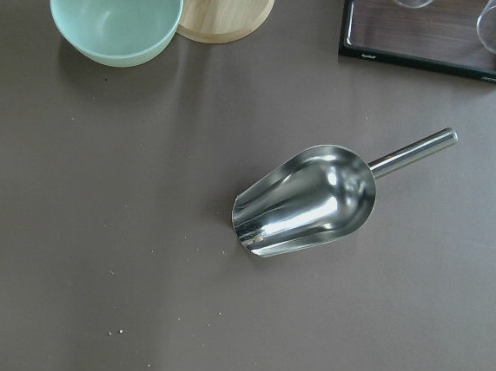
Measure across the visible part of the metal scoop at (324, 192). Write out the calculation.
Actual size: about 24.5 cm
Endpoints: (238, 236), (452, 129)
Size in the image = sqrt((452 - 238)^2 + (236 - 129)^2) = 239 px
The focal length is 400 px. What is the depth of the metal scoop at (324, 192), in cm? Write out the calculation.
Depth = focal length * actual size / size in the image = 400 * 24.5 / 239 = 41.0 cm
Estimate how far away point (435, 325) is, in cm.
42.9
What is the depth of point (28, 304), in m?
0.41
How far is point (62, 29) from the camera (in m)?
0.40
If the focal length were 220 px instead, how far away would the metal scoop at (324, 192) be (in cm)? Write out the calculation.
Depth = focal length * actual size / size in the image = 220 * 24.5 / 239 = 22.6 cm
